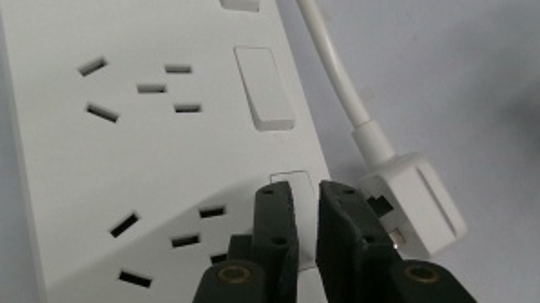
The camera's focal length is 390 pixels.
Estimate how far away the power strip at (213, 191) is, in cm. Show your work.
True size ≈ 8.3 cm
Endpoints: (29, 223), (327, 172)
Apparent size = √((327 − 29)² + (223 − 172)²) = 302 px
Depth = focal length × true size / apparent size = 390 × 8.3 / 302 = 10.7 cm
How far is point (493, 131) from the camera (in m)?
0.223
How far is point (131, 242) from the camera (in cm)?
9.5
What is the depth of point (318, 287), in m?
0.104
